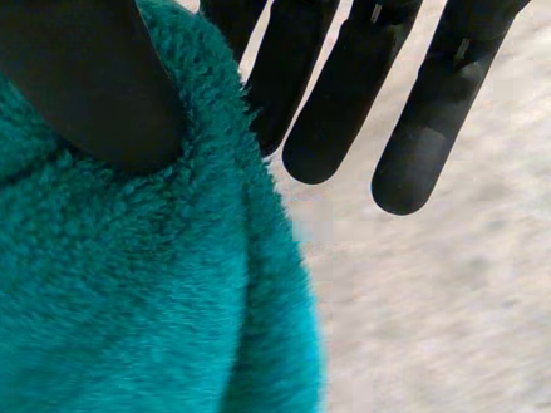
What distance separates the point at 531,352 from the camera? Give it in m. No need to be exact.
0.49
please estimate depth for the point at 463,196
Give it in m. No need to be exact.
0.53
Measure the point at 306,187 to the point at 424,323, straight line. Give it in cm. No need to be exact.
19
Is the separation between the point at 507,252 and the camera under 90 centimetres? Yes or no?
yes
